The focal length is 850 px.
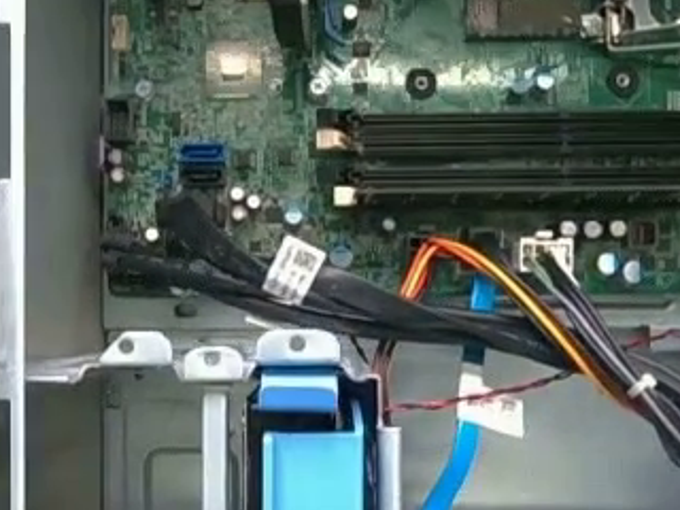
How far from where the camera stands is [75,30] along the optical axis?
29.1cm

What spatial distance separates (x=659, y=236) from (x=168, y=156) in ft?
0.608

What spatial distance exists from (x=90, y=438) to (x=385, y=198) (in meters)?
0.140

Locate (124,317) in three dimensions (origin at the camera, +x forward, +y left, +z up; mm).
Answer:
(324, 84, -24)

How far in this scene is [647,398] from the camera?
0.848 feet

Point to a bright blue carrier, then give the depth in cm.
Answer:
[309, 491], 17.4 cm

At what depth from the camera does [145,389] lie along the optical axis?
0.327 meters

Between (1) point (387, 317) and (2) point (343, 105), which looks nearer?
(1) point (387, 317)

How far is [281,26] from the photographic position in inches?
11.01

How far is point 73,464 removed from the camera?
0.282m

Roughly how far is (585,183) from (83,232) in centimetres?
18.1

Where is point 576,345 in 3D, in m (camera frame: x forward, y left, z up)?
(0.263, -0.072, -0.028)

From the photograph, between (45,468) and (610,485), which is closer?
(45,468)

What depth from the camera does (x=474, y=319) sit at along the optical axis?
0.268 m

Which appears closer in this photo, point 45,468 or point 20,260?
point 20,260

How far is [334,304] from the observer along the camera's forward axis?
0.828 feet

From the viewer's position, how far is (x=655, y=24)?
317mm

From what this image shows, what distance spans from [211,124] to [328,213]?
0.184ft
